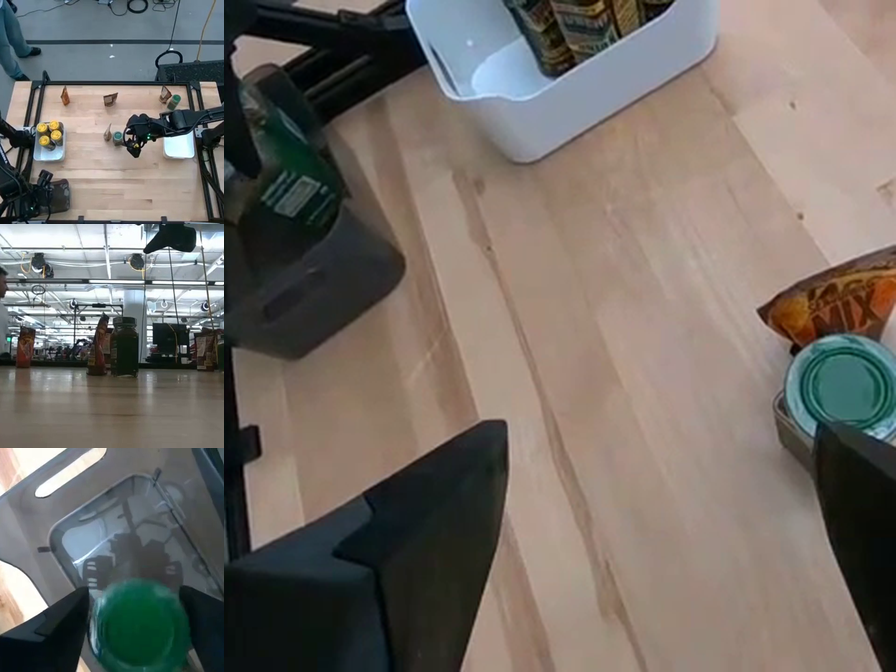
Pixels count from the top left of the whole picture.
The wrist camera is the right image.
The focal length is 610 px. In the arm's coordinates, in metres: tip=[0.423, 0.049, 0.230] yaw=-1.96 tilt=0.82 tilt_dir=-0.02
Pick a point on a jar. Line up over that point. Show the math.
Jar: at (848, 389)
Going straight down, the gripper lands at: (788, 536)
Error right in the image: about 0.036 m
Error up in the image: about 0.044 m
Image right, in the arm's axes = (cos(yaw), sin(yaw)) = (cos(-1.96), sin(-1.96)) = (-0.379, -0.925)
Image up, in the arm's axes = (-sin(yaw), cos(yaw)) = (0.925, -0.379)
Move = error right * image right + error up * image up = 0.036 * (-0.379, -0.925) + 0.044 * (0.925, -0.379) = (0.027, -0.050) m
Goal = tip + move = (0.423, 0.049) + (0.027, -0.050) = (0.450, -0.001) m
Distance to move = sqrt(0.027^2 + (-0.050)^2) = 0.057 m
Lined up already (within 0.02 m)? 0.057 >= 0.02, so no
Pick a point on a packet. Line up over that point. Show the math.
Packet: at (853, 293)
Going straight down, the gripper lands at: (788, 536)
Error right in the image: about 0.046 m
Error up in the image: about 0.101 m
Image right, in the arm's axes = (cos(yaw), sin(yaw)) = (cos(-1.96), sin(-1.96)) = (-0.379, -0.925)
Image up, in the arm's axes = (-sin(yaw), cos(yaw)) = (0.925, -0.379)
Move = error right * image right + error up * image up = 0.046 * (-0.379, -0.925) + 0.101 * (0.925, -0.379) = (0.076, -0.081) m
Goal = tip + move = (0.423, 0.049) + (0.076, -0.081) = (0.499, -0.032) m
Distance to move = sqrt(0.076^2 + (-0.081)^2) = 0.111 m
Lined up already (within 0.02 m)? 0.111 >= 0.02, so no
